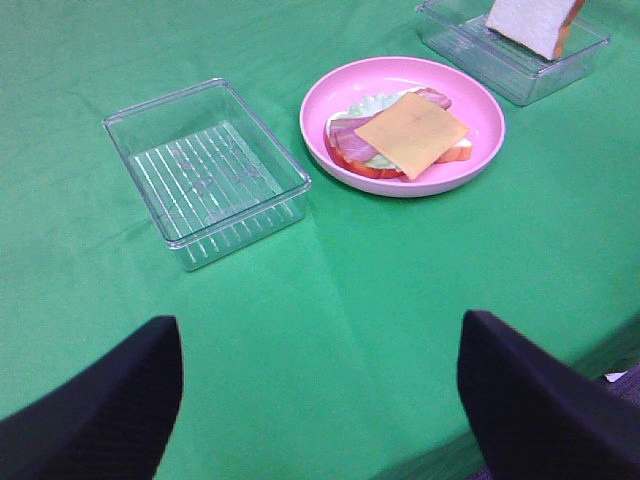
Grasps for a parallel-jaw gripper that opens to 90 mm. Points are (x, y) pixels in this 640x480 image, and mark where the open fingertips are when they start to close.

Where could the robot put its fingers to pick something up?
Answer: [[239, 151], [279, 133]]

